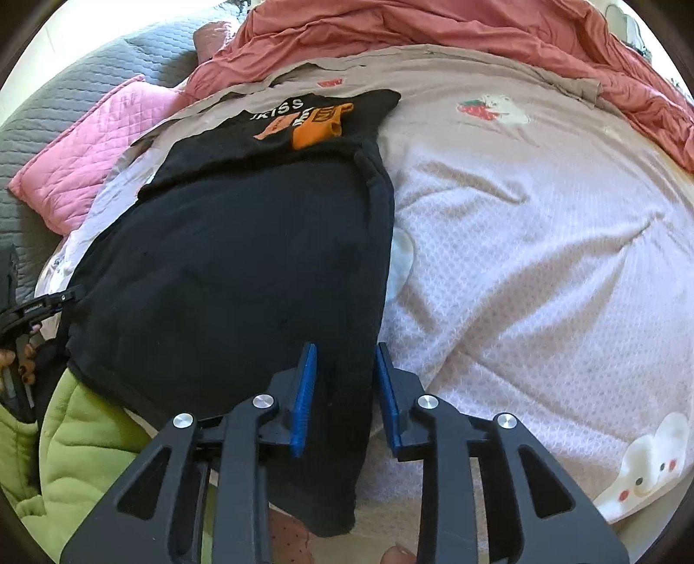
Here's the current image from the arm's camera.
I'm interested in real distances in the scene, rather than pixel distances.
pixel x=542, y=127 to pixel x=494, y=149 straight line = 110 millimetres
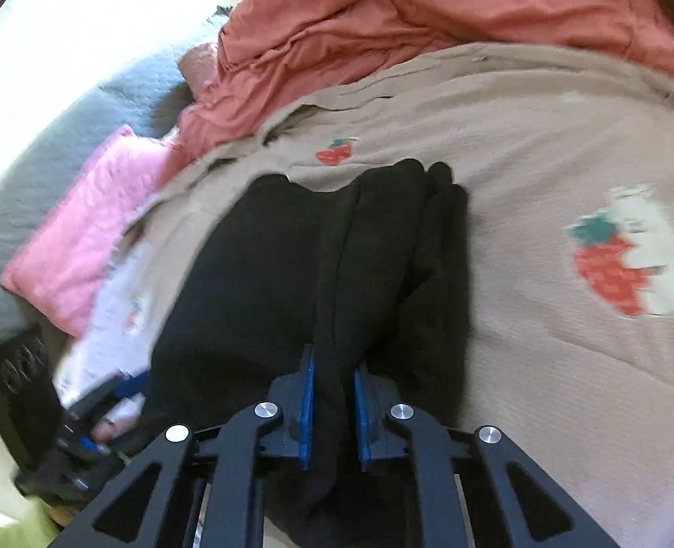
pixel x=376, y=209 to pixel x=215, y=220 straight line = 316 millimetres
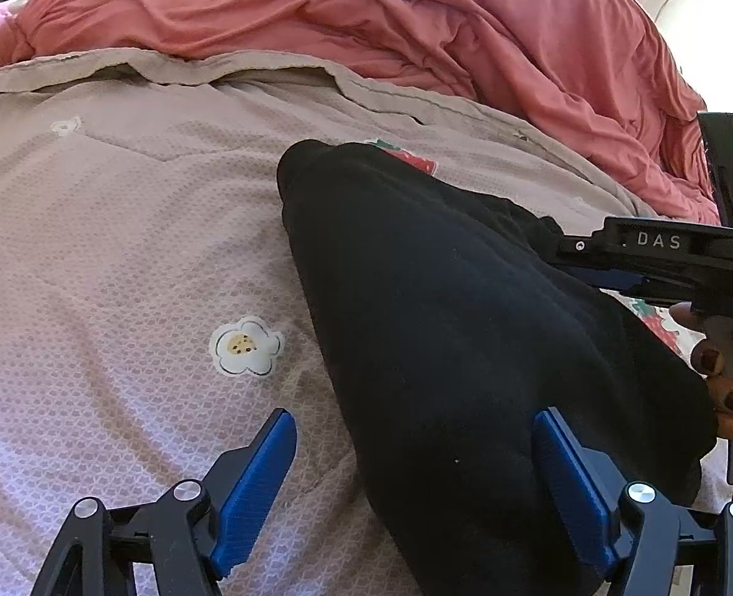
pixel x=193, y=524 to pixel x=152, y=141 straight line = 273 millimetres
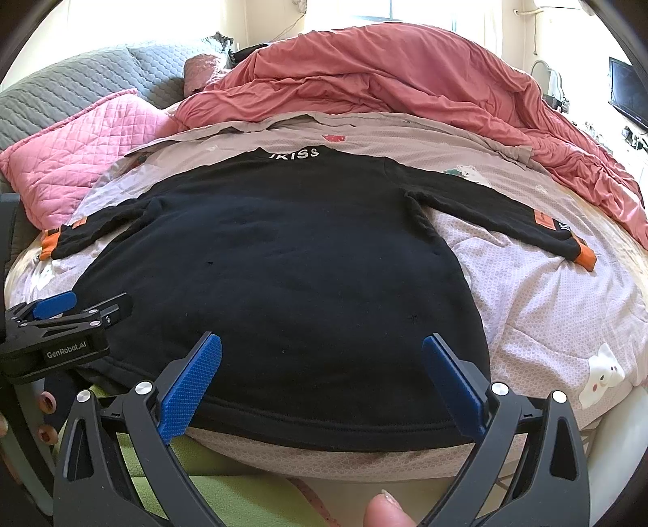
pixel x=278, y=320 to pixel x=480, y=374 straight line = 141 millimetres
